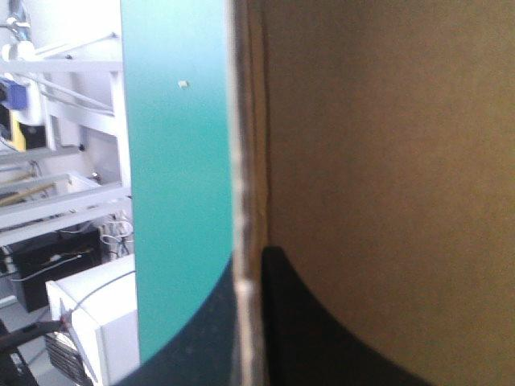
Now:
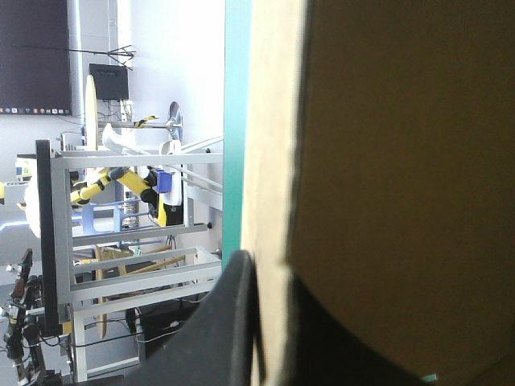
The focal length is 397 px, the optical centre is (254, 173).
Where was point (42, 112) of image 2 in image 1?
out of view
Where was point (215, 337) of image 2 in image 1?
on the gripper
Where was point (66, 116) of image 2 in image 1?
out of view
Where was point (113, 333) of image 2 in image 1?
out of view
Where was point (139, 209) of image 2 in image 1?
out of view
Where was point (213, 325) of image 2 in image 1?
on the gripper
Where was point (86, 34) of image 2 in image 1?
out of view
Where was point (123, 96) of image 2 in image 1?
out of view
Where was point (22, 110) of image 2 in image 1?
out of view
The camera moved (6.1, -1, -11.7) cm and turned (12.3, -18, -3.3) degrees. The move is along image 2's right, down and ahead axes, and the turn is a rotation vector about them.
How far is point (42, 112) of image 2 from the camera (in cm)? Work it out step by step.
Match in image 1: out of view, so can't triangulate
Estimated depth ≈ 399.8 cm
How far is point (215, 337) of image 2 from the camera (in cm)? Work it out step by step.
Match in image 1: it moves with the camera, so can't triangulate
Estimated depth ≈ 7.3 cm
